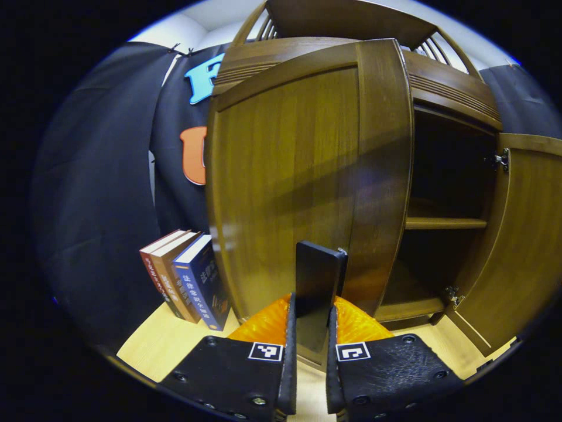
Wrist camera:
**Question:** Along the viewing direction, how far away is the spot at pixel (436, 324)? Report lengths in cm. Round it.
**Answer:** 28 cm

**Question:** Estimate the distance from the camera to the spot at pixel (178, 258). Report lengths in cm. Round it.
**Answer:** 31 cm

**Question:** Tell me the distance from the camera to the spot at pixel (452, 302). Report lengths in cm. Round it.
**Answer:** 24 cm

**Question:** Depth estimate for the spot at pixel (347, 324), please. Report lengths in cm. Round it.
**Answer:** 8 cm

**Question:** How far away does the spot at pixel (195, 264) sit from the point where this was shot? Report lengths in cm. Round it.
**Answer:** 33 cm

